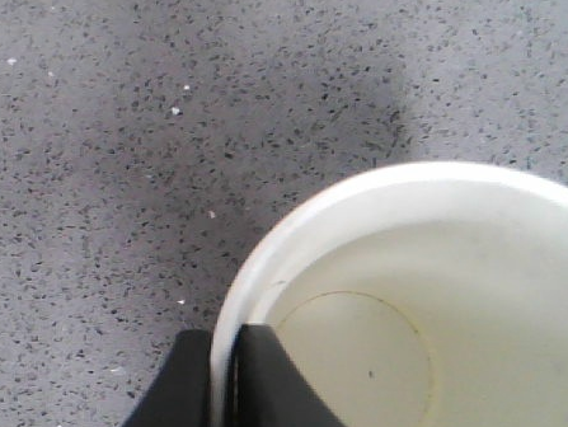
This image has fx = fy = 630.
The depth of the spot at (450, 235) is 14.3 cm.
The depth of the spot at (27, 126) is 24.4 cm.
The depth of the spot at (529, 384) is 15.2 cm.
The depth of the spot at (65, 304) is 23.3 cm.
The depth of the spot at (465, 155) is 25.4 cm.
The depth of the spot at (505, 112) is 25.8 cm.
